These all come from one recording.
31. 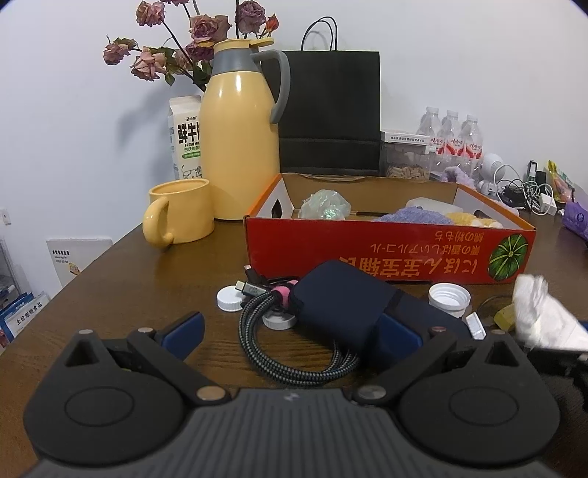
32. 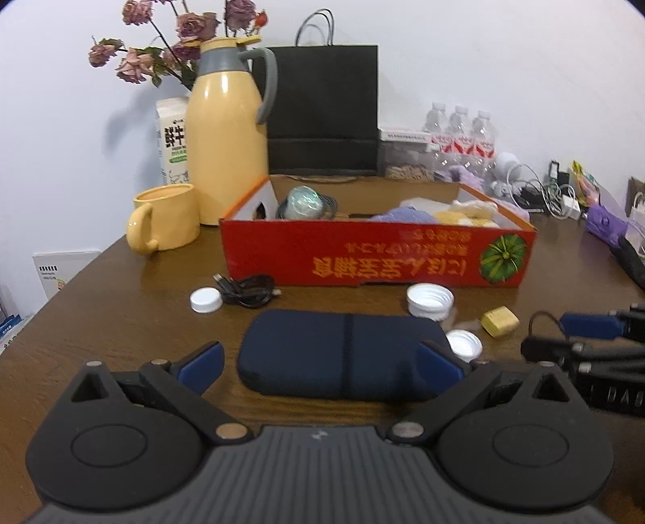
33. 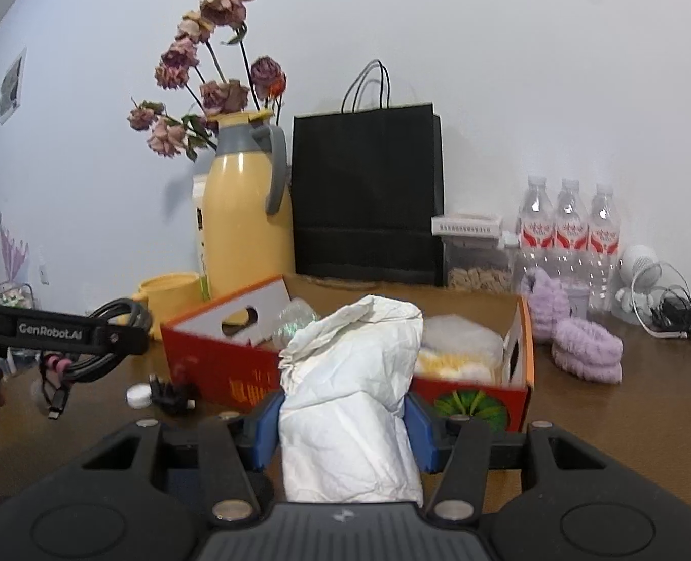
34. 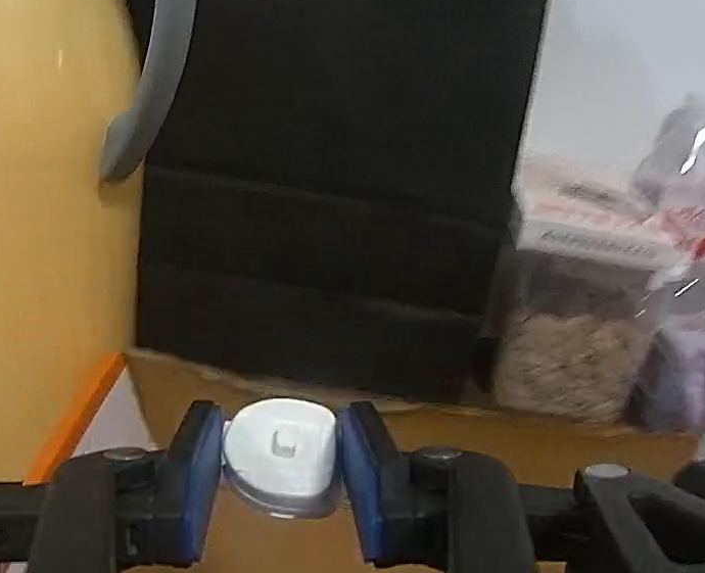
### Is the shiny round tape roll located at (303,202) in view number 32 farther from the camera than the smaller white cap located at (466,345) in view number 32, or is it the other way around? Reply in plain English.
The shiny round tape roll is farther.

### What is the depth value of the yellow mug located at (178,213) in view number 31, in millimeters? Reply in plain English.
Depth: 352 mm.

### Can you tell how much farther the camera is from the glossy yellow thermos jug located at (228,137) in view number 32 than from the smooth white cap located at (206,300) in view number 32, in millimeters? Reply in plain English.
I'd say 145 mm.

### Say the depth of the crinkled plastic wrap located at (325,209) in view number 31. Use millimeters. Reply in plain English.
Estimated at 364 mm.

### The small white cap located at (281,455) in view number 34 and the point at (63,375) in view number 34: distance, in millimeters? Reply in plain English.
approx 238 mm

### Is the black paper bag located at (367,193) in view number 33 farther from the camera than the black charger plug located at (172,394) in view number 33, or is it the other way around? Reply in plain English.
The black paper bag.

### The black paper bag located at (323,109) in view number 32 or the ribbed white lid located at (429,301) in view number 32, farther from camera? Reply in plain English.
The black paper bag is the farther one.

